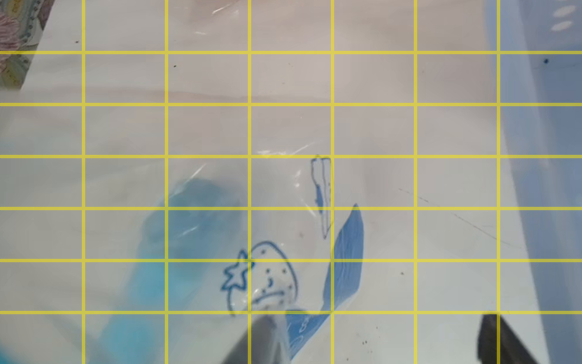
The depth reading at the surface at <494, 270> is 18cm.
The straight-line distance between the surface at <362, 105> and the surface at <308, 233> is 8cm.
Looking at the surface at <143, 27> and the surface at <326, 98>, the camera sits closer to the surface at <326, 98>.
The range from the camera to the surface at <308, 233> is 24cm.
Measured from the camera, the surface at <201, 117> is 29cm away.
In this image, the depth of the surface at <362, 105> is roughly 22cm.
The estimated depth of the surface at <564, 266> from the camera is 10cm.
